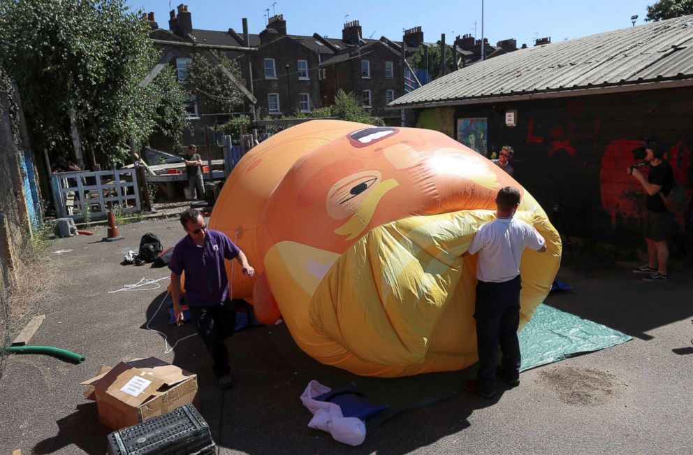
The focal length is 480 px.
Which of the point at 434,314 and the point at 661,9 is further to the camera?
the point at 661,9

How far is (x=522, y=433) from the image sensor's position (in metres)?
3.74

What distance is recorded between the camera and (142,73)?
49.4 feet

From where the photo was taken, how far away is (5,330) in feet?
19.1

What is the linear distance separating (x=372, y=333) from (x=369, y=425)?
0.77 meters

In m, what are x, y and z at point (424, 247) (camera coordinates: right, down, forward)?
(0.64, 0.16, 3.95)

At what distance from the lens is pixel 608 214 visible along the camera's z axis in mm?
8484

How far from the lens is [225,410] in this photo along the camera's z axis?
4.27 metres

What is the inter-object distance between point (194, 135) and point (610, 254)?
99.7 feet

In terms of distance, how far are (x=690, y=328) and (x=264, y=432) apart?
4769 millimetres

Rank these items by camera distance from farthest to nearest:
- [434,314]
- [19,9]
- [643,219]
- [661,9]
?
[661,9], [19,9], [643,219], [434,314]

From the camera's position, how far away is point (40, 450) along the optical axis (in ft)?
12.6

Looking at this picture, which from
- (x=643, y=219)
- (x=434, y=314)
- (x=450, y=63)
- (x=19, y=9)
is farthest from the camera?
(x=450, y=63)

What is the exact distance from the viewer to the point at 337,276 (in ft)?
13.0

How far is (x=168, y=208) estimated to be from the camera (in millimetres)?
15047

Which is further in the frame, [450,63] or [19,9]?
[450,63]

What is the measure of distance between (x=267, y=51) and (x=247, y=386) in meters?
36.5

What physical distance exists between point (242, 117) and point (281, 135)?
26.3 metres

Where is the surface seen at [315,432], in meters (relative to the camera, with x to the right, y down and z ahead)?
(-0.25, 1.65, 3.88)

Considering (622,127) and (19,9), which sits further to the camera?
(19,9)

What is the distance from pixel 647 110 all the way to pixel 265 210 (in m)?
6.41

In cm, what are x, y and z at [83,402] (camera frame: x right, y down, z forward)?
(-247, 164, 451)

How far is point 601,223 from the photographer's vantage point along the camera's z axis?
8625 millimetres
